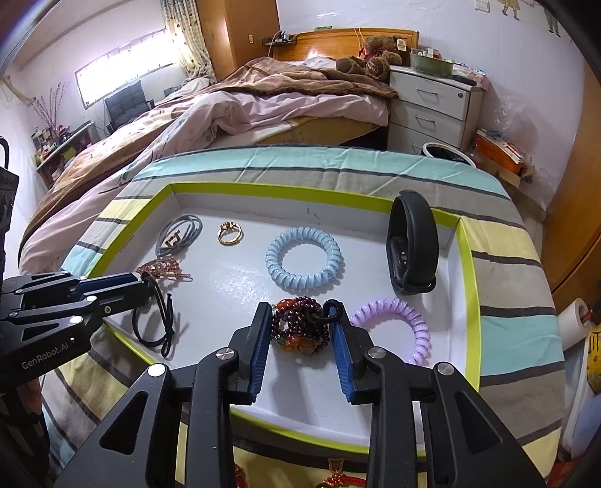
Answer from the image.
pixel (292, 308) depth estimate - 124 millimeters
depth to pixel (340, 73) - 902 millimeters
pixel (243, 277) camera depth - 164 millimeters
